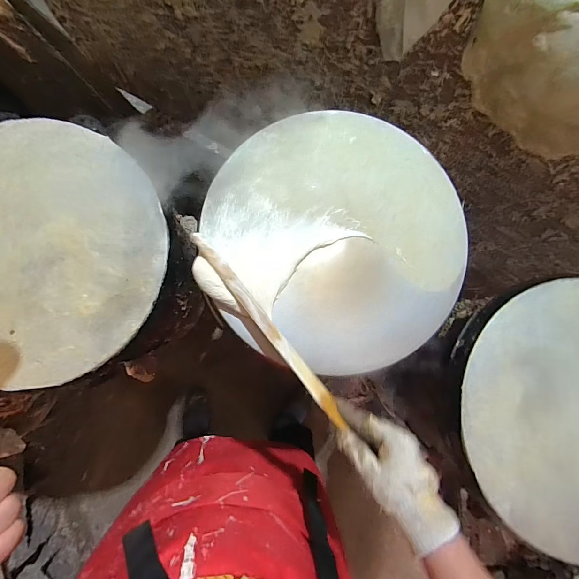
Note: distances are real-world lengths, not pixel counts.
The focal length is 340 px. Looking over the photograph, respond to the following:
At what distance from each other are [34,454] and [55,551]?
33.7 centimetres

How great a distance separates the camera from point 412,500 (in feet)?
1.194

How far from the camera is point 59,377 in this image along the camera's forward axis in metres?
0.469

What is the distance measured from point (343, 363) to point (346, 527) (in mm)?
1237

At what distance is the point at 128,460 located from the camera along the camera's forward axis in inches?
52.83

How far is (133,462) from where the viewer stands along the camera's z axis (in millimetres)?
1344

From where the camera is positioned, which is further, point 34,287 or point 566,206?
point 566,206

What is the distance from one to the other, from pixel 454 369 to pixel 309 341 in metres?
0.220

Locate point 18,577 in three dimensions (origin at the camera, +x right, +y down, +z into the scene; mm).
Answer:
(-818, 868, 1041)

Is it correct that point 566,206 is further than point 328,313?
Yes

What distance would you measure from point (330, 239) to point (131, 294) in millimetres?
293

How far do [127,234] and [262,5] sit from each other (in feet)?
1.653

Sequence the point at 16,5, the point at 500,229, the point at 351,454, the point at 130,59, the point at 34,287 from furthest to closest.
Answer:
the point at 130,59 > the point at 500,229 > the point at 16,5 > the point at 34,287 > the point at 351,454

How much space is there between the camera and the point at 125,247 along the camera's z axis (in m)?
0.488

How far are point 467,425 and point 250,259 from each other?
0.379 metres

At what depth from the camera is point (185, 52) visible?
882 mm

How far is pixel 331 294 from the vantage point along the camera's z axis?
0.482 metres

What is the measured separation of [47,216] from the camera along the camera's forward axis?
48.8 centimetres

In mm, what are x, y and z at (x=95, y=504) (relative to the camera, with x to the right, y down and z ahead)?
(-723, 803, 1287)

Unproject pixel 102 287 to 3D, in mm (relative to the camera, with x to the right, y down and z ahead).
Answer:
(-263, -3, 479)

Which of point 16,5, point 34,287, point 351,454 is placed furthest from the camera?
point 16,5

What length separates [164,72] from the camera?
102.0cm

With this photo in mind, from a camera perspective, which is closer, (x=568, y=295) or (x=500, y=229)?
(x=568, y=295)
